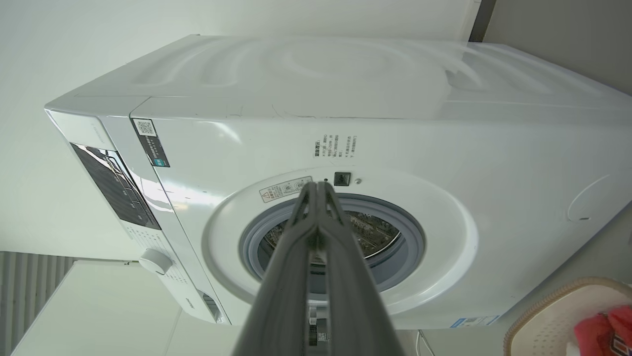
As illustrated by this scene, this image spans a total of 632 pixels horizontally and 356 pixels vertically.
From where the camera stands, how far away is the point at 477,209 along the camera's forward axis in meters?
0.35

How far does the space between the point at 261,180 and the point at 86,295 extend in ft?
5.24

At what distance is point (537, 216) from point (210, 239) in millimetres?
530

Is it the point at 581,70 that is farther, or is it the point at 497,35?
the point at 497,35

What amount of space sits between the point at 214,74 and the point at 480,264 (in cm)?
56.6

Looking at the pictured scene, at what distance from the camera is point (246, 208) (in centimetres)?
37.7

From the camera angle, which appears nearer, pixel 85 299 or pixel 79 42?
pixel 79 42

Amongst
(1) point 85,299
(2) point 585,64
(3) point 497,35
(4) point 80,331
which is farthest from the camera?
(1) point 85,299

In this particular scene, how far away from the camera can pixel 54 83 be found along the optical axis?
0.79 meters

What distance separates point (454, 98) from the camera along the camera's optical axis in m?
0.32

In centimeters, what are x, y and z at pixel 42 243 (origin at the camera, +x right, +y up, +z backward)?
(-150.3, -37.8, -127.3)

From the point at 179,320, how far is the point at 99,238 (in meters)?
0.61

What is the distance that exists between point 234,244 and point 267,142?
239mm

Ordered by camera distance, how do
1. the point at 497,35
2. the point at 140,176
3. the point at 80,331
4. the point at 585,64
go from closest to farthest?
the point at 140,176
the point at 585,64
the point at 497,35
the point at 80,331

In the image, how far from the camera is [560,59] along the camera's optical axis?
50.1 cm

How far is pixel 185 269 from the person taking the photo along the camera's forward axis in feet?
1.54

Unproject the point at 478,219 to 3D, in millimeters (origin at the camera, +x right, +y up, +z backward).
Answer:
(248, -66, -365)

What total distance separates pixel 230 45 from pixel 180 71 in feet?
0.65

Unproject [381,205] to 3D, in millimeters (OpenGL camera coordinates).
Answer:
(102, -46, -373)

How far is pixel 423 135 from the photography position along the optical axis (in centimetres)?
27.7

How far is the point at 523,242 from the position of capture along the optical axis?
0.41 meters

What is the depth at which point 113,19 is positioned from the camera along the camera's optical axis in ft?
2.24

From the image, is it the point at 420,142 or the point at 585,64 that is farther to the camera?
the point at 585,64
